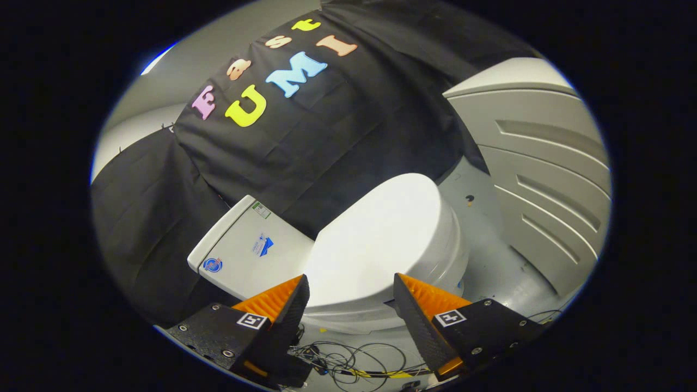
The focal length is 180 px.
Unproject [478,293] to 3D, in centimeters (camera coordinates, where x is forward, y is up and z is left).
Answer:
(42.6, -35.6, -42.9)

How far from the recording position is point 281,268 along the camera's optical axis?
0.46 m

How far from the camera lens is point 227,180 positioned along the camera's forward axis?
3.503ft

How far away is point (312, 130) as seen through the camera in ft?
3.25

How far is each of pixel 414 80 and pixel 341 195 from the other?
3.331 ft

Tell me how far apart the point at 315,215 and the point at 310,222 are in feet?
0.26

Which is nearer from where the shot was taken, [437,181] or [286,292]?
[286,292]

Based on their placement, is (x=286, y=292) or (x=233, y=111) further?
(x=233, y=111)

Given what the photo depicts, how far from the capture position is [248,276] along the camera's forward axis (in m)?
0.37

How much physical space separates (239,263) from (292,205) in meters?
0.84

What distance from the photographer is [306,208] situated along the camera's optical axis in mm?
1203

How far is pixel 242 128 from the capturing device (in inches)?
37.28

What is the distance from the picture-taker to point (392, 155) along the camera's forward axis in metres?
1.07

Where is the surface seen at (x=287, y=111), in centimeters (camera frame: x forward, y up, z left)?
(93.0, 66.3, 42.6)

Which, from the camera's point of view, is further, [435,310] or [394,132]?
[394,132]

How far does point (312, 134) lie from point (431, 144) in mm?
769

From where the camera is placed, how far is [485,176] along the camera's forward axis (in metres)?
0.80

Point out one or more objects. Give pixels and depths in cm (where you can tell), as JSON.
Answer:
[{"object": "white toilet lid", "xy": [381, 234]}, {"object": "black cloth", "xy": [305, 152], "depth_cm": 104.7}, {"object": "white tank", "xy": [245, 253], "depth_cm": 40.9}, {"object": "grey floor", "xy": [490, 239], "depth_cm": 54.9}, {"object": "wires", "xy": [348, 365]}]
